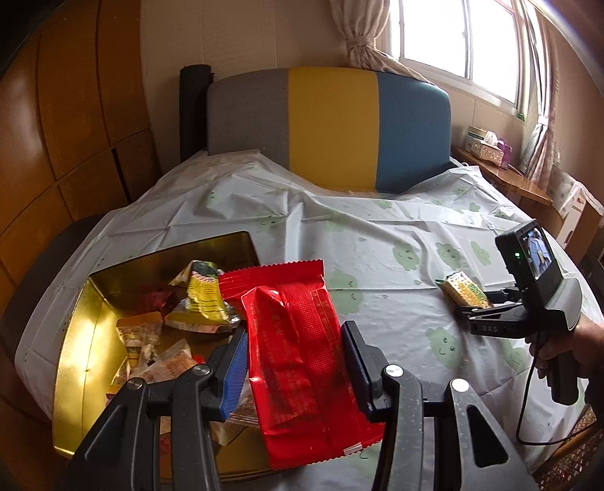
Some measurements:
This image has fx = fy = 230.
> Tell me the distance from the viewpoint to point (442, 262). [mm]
Maybe 328mm.
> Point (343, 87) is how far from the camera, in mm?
Depth: 731mm.
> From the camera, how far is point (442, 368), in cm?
The depth is 19.9cm.
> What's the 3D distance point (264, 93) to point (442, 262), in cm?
Around 91.4cm.
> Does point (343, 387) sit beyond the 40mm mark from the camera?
Yep.
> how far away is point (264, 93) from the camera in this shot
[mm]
I'd estimate 772mm.
